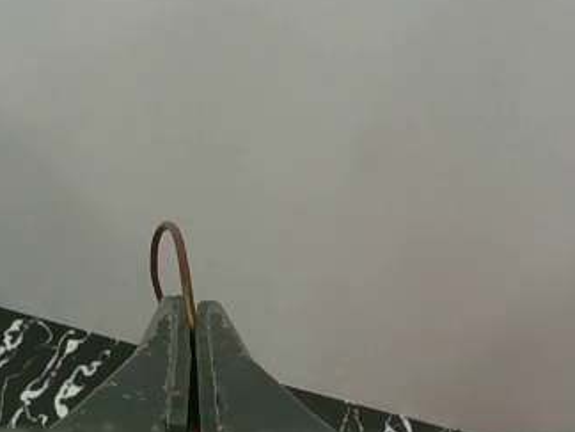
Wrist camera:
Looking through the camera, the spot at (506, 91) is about 45cm away.
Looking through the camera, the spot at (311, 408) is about 9cm away.
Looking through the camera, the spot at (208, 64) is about 49cm away.
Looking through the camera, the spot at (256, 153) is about 54cm away.
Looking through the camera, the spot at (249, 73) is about 49cm away.
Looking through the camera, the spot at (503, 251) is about 54cm away.
